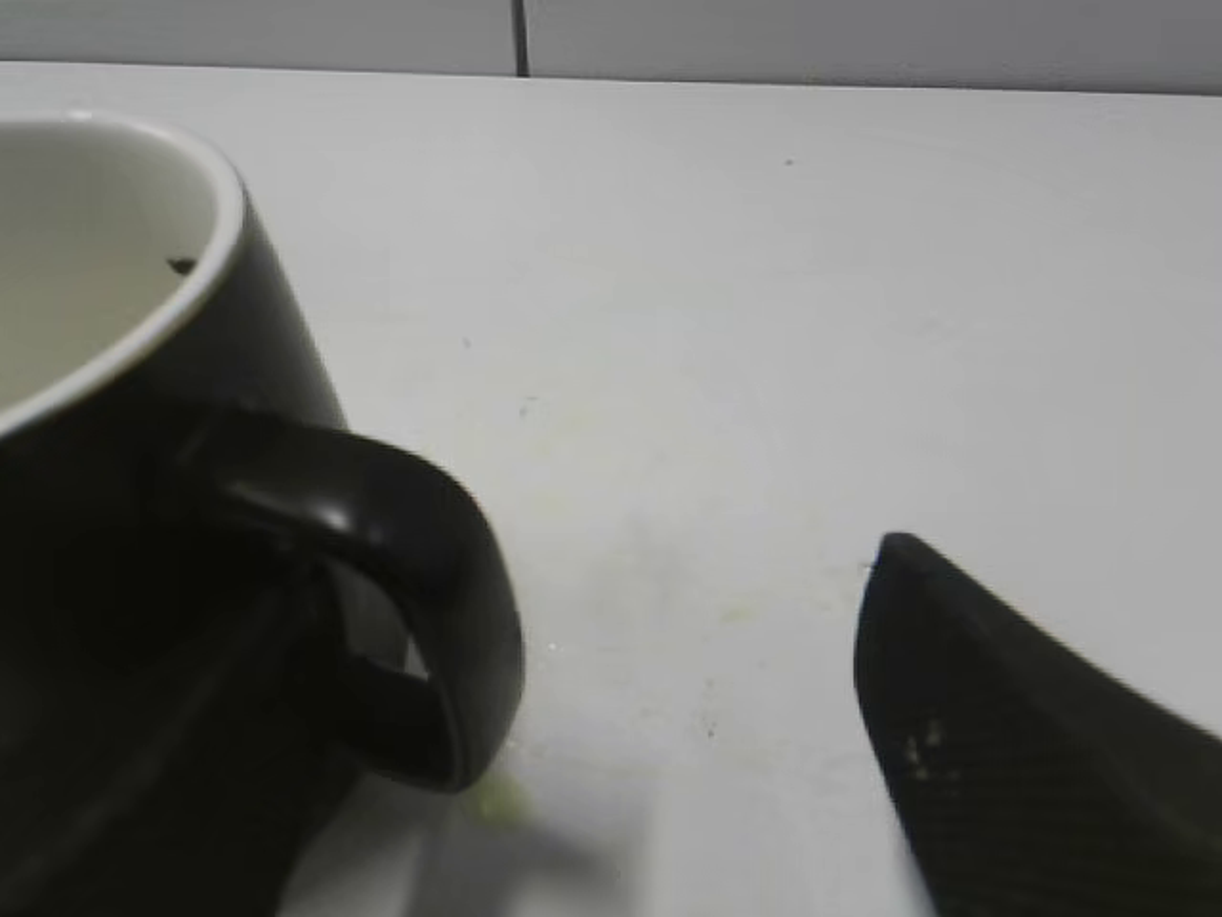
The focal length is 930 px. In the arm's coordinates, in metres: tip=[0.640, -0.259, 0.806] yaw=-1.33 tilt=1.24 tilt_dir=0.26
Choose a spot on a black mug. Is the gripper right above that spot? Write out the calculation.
Black mug: pixel (134, 480)
Spot straight below the gripper: (617, 756)
Gap right in the picture ≈ -0.045 m
Gap up in the picture ≈ -0.006 m, after correcting for the viewing angle (in raw pixels, the point is above the landing spot)
Picture right, in the arm's axes = (cos(yaw), sin(yaw)) = (cos(-1.33), sin(-1.33)) = (0.238, -0.971)
Picture up, in the arm's axes = (-sin(yaw), cos(yaw)) = (0.971, 0.238)
Move = gap right · picture right + gap up · picture up = -0.045 · (0.238, -0.971) + (-0.006) · (0.971, 0.238) = (-0.017, 0.042) m
Target = tip + move = (0.640, -0.259) + (-0.017, 0.042) = (0.623, -0.217) m
Distance to move = √((-0.017)² + 0.042²) = 0.045 m
Lined up (within 0.02 m)? 0.045 ≥ 0.02, so no
